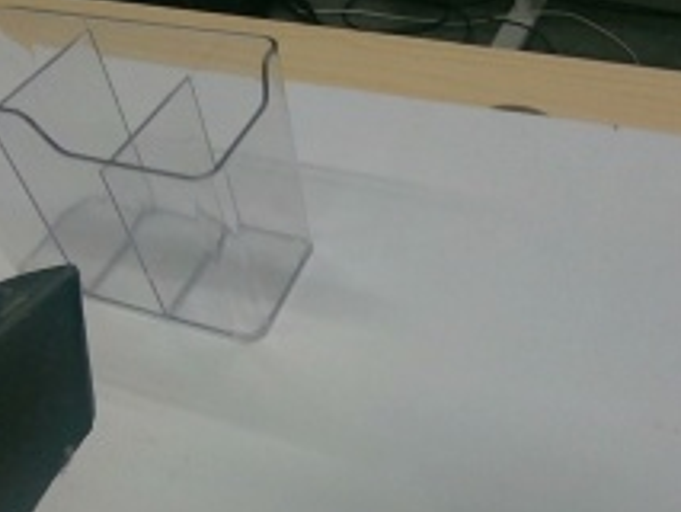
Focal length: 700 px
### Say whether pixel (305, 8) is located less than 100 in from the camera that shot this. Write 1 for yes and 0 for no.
1

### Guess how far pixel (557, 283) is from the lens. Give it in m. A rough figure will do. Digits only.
0.28

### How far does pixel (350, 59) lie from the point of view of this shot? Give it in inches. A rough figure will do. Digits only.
18

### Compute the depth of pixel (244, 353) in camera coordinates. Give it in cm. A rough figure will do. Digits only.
27

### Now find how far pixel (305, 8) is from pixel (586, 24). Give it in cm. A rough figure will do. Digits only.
67

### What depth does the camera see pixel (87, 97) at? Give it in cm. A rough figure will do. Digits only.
27

